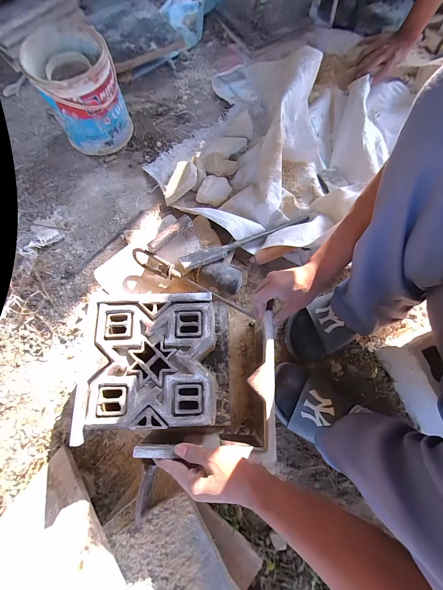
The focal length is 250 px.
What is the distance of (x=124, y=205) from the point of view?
0.638 meters

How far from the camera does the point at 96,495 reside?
461mm

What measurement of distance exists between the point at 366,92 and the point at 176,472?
976mm

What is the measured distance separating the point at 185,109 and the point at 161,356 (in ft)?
2.337

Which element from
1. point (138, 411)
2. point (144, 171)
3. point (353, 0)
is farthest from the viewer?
point (353, 0)

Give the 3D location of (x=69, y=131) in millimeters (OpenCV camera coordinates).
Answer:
(-372, -402, 616)

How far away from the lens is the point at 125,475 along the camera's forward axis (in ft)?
1.545

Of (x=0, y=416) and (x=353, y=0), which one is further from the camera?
(x=353, y=0)

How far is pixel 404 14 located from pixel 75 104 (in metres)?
1.016

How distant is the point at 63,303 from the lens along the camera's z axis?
0.566m

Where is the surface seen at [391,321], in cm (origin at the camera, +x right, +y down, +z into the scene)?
(30.6, 4.8, 45.0)

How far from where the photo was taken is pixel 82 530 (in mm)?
387

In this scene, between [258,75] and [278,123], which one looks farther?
[258,75]

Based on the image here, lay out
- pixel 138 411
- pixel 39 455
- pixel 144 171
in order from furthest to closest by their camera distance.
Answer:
pixel 144 171
pixel 39 455
pixel 138 411

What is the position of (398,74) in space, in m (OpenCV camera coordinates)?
(0.518, -0.647, 0.734)

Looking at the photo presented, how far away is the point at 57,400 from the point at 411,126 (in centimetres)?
66.6

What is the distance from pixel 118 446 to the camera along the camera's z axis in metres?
0.488

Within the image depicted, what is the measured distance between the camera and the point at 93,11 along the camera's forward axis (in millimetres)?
796

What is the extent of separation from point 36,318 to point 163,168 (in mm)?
478

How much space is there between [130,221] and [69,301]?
236 millimetres

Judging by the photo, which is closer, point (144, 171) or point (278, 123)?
point (278, 123)

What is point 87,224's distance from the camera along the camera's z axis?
0.625 m

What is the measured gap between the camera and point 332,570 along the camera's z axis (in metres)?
0.249
